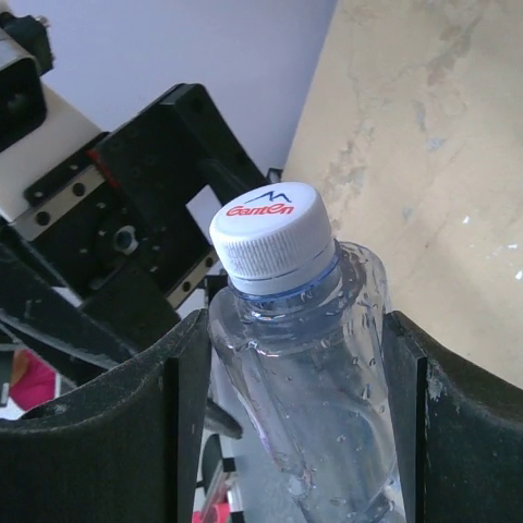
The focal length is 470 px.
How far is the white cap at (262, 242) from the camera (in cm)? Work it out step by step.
Physical size ≈ 2.9 cm
Endpoints: (219, 257), (329, 221)
Size in pixels = √((329 - 219)² + (257 - 221)²) = 116 px
Depth = focal length × physical size / size in pixels = 470 × 2.9 / 116 = 11.8 cm
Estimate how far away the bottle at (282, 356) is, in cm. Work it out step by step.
Physical size ≈ 4.4 cm
Endpoints: (222, 361), (380, 349)
Size in pixels = √((380 - 222)² + (361 - 349)²) = 158 px
Depth = focal length × physical size / size in pixels = 470 × 4.4 / 158 = 13.1 cm
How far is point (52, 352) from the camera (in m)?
0.201
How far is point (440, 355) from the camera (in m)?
0.103
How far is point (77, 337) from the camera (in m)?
0.186
